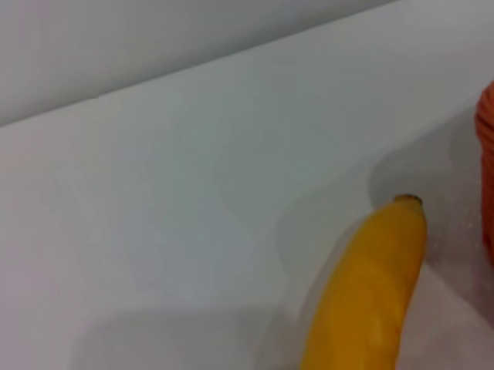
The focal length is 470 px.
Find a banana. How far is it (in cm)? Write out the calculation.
Pixel: (356, 331)
Opposite edges: (332, 276), (410, 296)
Apparent size = sqrt((410 - 332)^2 + (296 - 276)^2) = 81 px
True size ≈ 3.6 cm
Distance = focal length * true size / apparent size = 470 * 3.6 / 81 = 20.9 cm
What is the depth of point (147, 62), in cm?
35.6
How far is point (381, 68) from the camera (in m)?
0.351
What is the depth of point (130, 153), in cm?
30.5
